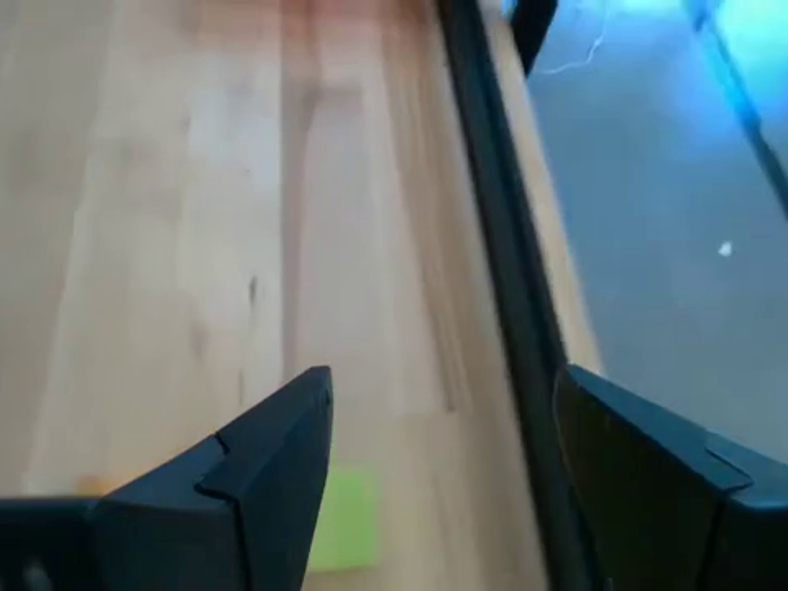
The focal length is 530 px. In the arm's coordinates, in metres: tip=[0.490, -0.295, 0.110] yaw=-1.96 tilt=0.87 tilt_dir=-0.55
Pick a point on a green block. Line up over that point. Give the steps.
Green block: at (343, 550)
Spot straight below the gripper: (375, 481)
Error right in the image ≈ -0.014 m
Error up in the image ≈ -0.026 m
Image right, in the arm's axes = (cos(yaw), sin(yaw)) = (cos(-1.96), sin(-1.96)) = (-0.379, -0.925)
Image up, in the arm's axes = (-sin(yaw), cos(yaw)) = (0.925, -0.379)
Move = error right * image right + error up * image up = -0.014 * (-0.379, -0.925) + (-0.026) * (0.925, -0.379) = (-0.019, 0.023) m
Target = tip + move = (0.490, -0.295) + (-0.019, 0.023) = (0.471, -0.272) m
Length of the move = sqrt((-0.019)^2 + 0.023^2) = 0.030 m
Lined up before moving (within 0.02 m)? 0.030 >= 0.02, so no
